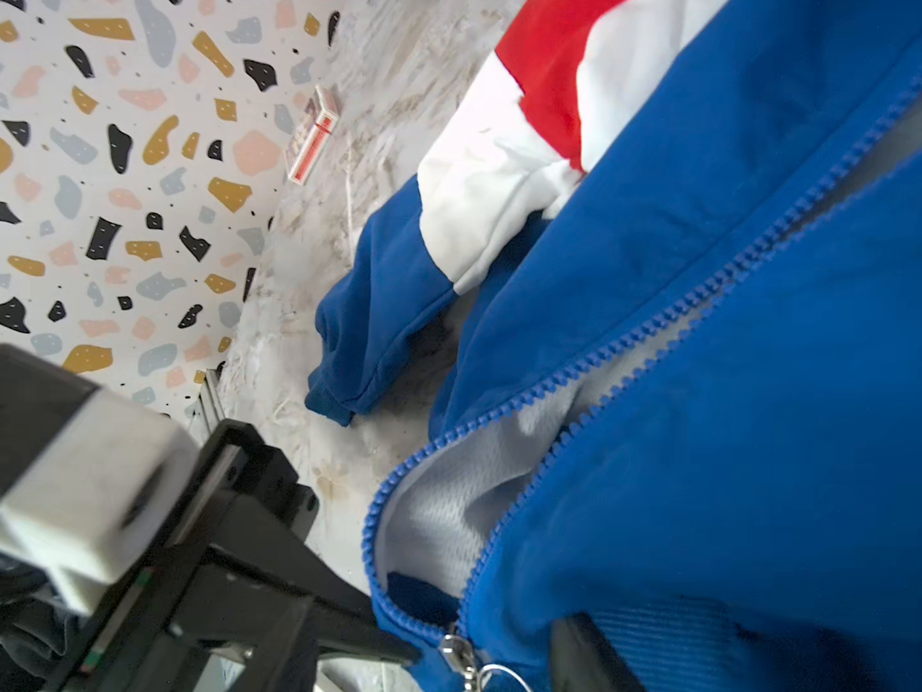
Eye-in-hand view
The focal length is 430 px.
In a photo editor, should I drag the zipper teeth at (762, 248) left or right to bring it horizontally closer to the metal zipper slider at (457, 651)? left
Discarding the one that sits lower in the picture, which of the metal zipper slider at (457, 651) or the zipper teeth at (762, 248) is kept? the zipper teeth
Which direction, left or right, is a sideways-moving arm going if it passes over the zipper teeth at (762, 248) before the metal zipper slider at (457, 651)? left
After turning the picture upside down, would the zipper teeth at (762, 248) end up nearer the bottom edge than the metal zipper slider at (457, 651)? yes
